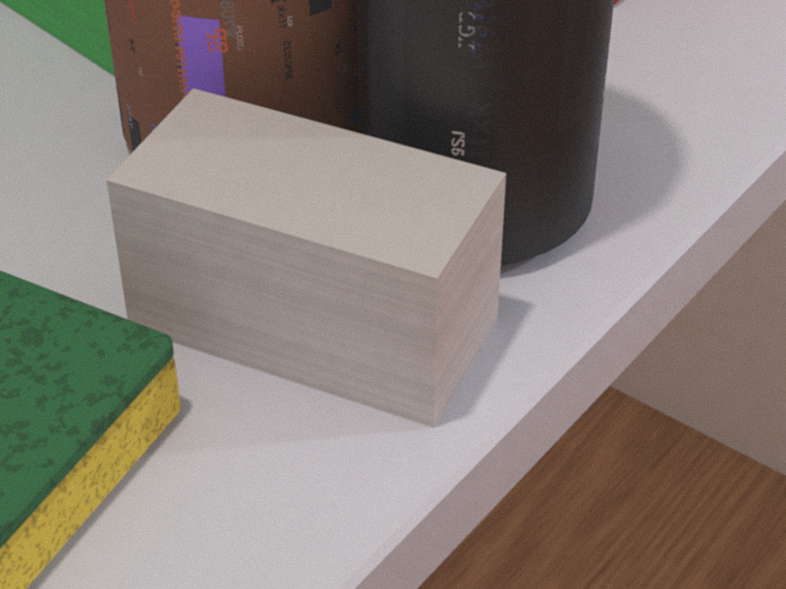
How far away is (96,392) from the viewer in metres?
0.39

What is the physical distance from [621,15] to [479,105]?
16.1cm

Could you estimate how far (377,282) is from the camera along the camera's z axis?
388 millimetres

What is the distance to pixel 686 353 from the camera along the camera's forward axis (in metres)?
1.49

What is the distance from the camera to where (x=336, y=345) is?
409 millimetres

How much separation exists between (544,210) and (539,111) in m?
0.04

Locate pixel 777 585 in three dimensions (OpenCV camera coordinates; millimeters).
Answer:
(335, 253, 1403)

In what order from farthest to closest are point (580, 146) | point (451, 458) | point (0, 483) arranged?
point (580, 146), point (451, 458), point (0, 483)

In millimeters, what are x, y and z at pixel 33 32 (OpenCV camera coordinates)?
(-123, -90, 551)

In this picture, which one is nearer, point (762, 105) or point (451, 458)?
point (451, 458)

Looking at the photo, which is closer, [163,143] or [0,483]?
[0,483]

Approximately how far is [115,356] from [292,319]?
0.05m

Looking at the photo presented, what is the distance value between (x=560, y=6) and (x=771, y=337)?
106.0 centimetres

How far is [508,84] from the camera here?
411mm

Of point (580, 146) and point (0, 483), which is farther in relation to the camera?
point (580, 146)

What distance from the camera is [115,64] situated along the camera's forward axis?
475mm

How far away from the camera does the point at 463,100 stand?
41.5 cm

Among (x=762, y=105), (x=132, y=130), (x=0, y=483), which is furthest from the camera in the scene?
(x=762, y=105)

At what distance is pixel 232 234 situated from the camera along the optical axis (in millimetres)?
400

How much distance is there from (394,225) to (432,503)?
69 mm

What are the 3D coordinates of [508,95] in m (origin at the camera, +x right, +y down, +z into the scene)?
(0.030, -0.051, 0.413)

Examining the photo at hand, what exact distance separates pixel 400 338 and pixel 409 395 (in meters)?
0.02

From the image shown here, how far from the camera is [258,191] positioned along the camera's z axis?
403 mm
